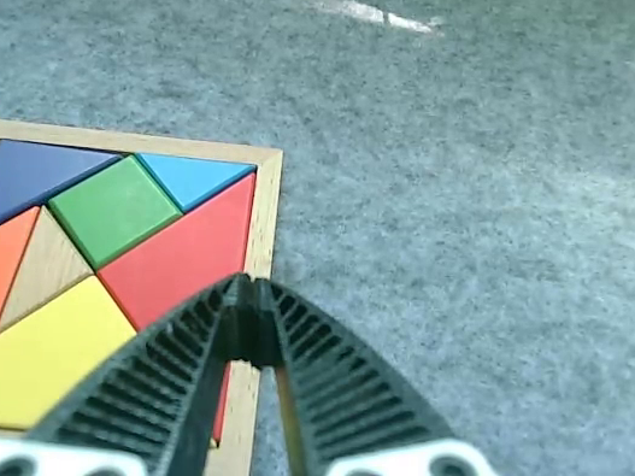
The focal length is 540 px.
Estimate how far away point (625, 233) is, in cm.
21.5
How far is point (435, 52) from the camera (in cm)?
26.8
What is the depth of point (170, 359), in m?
0.094
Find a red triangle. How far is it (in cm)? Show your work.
Pixel: (188, 252)
Opposite edges: (118, 302), (248, 219)
Size in pixels = √((248 - 118)² + (302 - 219)²) = 154 px
Actual size ≈ 5.2 cm
Depth = focal length × actual size / size in pixels = 540 × 5.2 / 154 = 18.2 cm
